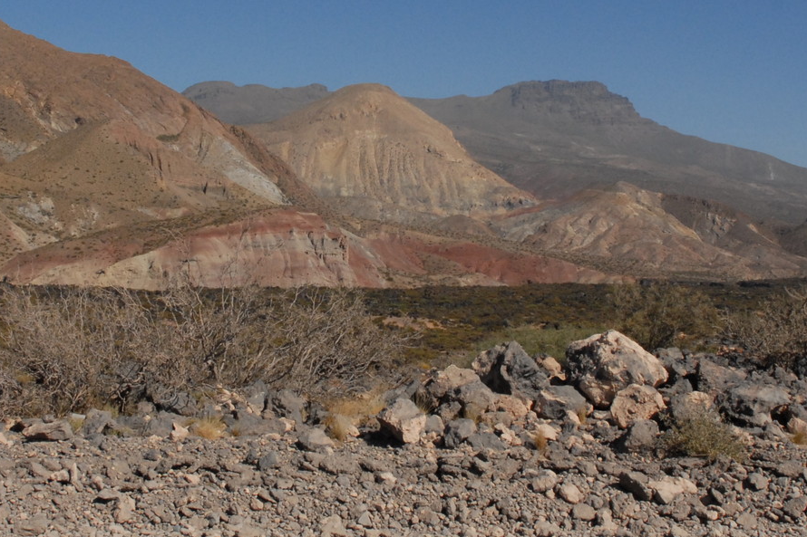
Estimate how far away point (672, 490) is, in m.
7.391
